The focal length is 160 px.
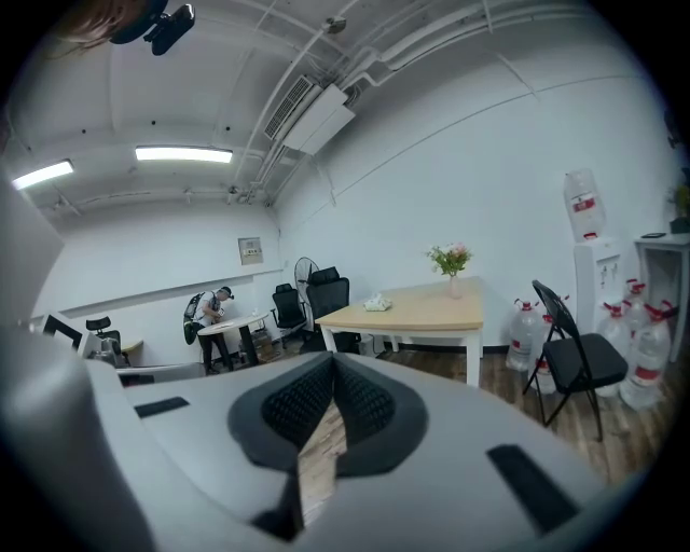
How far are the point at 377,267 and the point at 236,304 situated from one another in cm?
261.7

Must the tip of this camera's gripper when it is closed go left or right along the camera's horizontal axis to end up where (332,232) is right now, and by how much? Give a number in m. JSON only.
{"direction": "left", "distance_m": 0.086}

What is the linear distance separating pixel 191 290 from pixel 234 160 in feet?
7.484

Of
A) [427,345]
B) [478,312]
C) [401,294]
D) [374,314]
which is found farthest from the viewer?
[427,345]

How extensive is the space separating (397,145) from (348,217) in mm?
1029

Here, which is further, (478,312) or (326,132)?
(326,132)

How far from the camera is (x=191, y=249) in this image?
225.6 cm

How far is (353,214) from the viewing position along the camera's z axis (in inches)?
78.53

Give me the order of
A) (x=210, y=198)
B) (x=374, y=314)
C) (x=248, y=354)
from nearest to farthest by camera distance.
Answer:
(x=374, y=314)
(x=248, y=354)
(x=210, y=198)

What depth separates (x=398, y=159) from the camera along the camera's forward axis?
1.442 meters

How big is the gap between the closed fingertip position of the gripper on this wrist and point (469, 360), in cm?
68.3

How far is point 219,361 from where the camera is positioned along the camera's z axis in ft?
7.797

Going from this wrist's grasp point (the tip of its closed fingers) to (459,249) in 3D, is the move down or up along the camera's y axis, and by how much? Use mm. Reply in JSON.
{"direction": "up", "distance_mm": 193}

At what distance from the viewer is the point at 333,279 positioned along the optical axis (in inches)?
72.47

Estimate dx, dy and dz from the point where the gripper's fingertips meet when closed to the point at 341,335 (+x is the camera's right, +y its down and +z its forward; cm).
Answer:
(2.6, 46.7, 126.7)

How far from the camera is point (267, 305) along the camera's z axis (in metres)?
3.160

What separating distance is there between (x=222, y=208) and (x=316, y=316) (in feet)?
9.395

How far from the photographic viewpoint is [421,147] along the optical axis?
125.3 cm

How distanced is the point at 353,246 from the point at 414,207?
89.7 cm

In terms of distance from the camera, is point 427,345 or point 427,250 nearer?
point 427,250

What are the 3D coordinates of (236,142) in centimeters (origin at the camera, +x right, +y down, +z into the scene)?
(-147.3, -192.5, 172.3)

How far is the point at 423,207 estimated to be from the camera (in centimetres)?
139.4

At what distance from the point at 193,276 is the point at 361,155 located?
3.185 meters

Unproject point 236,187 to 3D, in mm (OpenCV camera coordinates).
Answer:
(-1707, -1492, 2262)

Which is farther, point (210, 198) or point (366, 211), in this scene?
point (210, 198)

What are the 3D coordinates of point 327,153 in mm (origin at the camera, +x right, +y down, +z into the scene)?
(-177, -1847, 2111)

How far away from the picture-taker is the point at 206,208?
2468 millimetres
